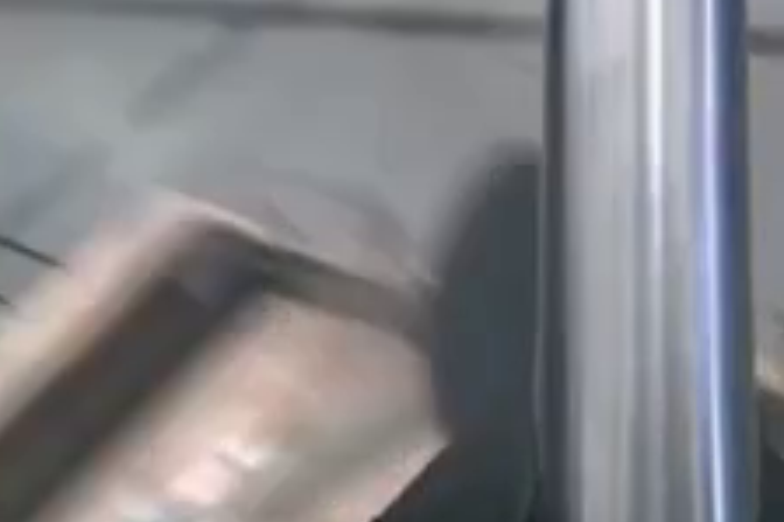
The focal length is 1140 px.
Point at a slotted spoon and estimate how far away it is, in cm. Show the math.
Position in the image: (649, 134)
Endpoints: (547, 187), (747, 187)
Size in pixels = 747 - 547 = 200 px
Physical size ~ 1.3 cm
Distance = focal length * physical size / size in pixels = 1140 * 1.3 / 200 = 7.4 cm
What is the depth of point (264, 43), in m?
3.120
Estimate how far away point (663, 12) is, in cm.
7.8
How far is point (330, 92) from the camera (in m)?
2.767
